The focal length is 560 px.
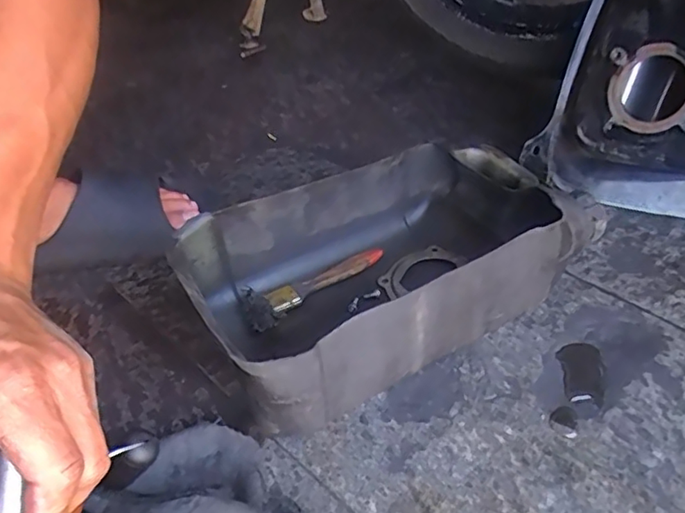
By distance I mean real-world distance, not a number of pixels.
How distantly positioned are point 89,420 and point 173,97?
0.683 metres

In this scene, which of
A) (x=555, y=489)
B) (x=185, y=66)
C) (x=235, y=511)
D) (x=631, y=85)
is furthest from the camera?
(x=185, y=66)

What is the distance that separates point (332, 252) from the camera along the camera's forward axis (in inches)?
21.48

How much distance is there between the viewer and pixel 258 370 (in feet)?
1.105

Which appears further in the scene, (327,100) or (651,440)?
(327,100)

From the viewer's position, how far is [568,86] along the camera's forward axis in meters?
0.565

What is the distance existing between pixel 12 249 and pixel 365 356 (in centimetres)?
21.7

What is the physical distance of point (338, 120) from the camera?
760 millimetres

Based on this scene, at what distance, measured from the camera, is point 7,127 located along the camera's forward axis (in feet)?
0.997

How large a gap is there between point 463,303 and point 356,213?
0.559ft

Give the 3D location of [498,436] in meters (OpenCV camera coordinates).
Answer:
(0.112, 0.129, 0.399)

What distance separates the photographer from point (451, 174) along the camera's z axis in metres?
0.564

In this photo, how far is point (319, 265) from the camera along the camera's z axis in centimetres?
54.5

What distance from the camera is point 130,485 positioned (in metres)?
0.381

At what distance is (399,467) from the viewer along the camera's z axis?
38.6 cm

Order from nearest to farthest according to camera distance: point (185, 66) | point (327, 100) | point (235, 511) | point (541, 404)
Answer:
point (235, 511) → point (541, 404) → point (327, 100) → point (185, 66)

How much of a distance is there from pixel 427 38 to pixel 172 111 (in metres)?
0.434

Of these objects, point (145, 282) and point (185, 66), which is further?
point (185, 66)

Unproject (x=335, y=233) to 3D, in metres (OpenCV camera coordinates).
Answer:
(-0.007, -0.022, 0.537)

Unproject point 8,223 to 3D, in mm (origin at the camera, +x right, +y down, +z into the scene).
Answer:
(-180, -18, 299)

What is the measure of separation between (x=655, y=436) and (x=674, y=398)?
0.128 ft

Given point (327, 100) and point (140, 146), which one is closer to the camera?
point (140, 146)

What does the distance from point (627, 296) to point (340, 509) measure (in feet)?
1.026
